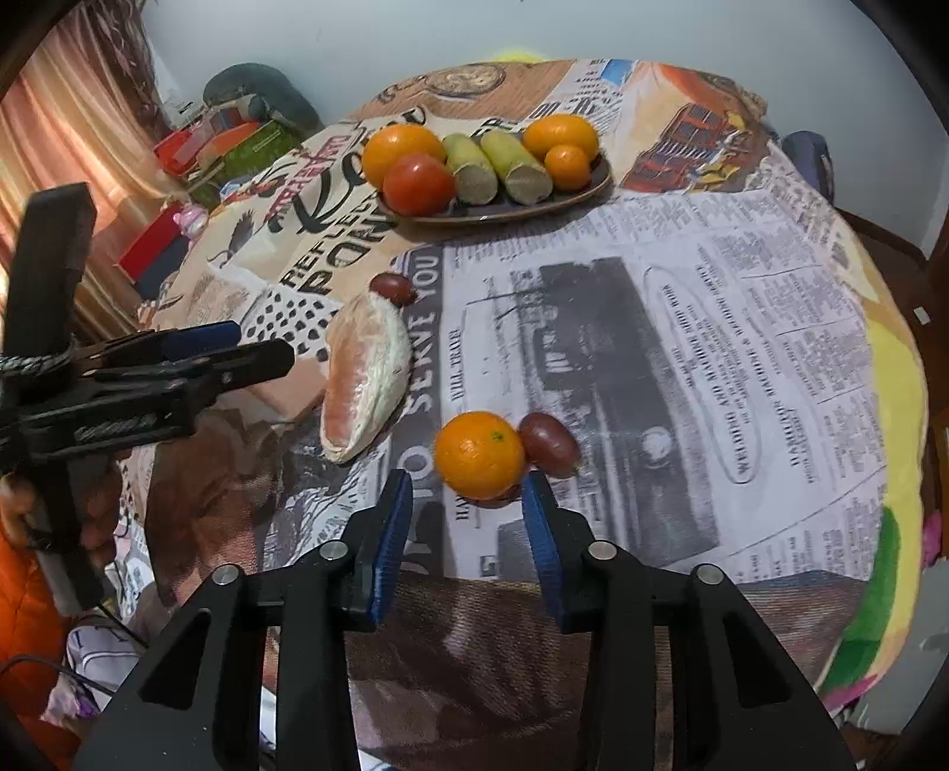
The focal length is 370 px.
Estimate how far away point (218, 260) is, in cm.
34.2
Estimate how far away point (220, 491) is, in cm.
15.3
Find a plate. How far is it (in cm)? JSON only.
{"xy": [509, 212], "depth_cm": 20.9}
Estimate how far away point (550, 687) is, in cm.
8.8
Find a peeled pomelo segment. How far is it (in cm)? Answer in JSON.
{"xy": [367, 338], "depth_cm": 17.2}
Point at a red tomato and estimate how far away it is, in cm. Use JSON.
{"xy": [416, 185], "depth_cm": 21.1}
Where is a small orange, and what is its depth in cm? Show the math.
Position in the image: (479, 454)
Edges: (447, 423), (511, 487)
Size in pixels = sqrt((511 - 447)**2 + (487 - 423)**2) = 91 px
Physical size ~ 3.4 cm
Distance = focal length * physical size / size in pixels = 370 * 3.4 / 91 = 13.8 cm
